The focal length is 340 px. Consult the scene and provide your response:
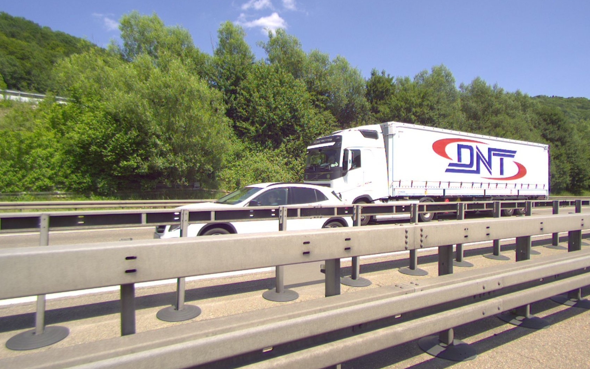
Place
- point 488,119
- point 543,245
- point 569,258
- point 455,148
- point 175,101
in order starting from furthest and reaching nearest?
point 488,119
point 175,101
point 455,148
point 543,245
point 569,258

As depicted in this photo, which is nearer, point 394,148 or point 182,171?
point 394,148

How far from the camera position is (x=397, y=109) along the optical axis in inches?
1440

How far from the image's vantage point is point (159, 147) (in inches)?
829

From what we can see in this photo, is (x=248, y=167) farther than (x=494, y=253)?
Yes

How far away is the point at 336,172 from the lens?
14.8 meters

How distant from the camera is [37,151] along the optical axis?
18.3 m

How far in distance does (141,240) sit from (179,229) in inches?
230

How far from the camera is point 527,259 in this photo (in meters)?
7.06

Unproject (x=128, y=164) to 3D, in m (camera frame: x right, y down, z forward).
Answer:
(-9.52, -1.12, 19.51)

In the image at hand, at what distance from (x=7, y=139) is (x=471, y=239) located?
2213cm

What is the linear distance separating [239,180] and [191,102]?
7.61 m

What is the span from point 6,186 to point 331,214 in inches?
776

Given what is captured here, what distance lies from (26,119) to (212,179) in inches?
474

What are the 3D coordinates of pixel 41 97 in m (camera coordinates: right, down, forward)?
(-17.88, -5.92, 24.02)

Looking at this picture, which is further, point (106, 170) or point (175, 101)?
point (175, 101)

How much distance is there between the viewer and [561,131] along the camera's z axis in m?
50.5

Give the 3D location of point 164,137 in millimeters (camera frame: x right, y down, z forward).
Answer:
(-8183, -2833, 21491)

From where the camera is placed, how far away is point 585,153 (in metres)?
57.8

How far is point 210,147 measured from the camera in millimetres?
21661

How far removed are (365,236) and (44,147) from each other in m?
20.0

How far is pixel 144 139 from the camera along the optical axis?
67.2 ft

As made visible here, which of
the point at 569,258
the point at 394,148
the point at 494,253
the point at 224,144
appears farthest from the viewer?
the point at 224,144
